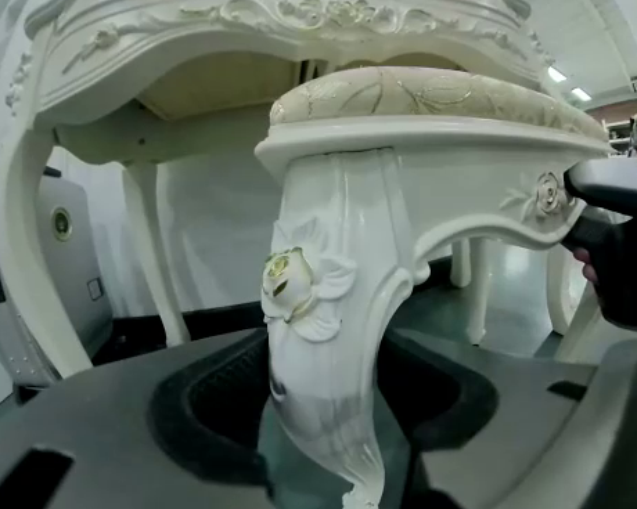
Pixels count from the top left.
* **3D dist pixel <387, 90> to pixel <147, 101>:** 46 centimetres
* **3D dist pixel <176, 327> to pixel <244, 86>:** 61 centimetres
* **3D dist pixel <288, 376> to pixel <349, 390>:** 2 centimetres
* **sensor-to-pixel <377, 132> distance:** 6 centimetres
* **depth of pixel <349, 390>:** 7 centimetres
* **distance camera to pixel <147, 101>:** 26 centimetres
* **viewer distance to pixel <244, 86>:** 31 centimetres
* **closest to lens, pixel <176, 327> or pixel <288, 376>:** pixel <288, 376>
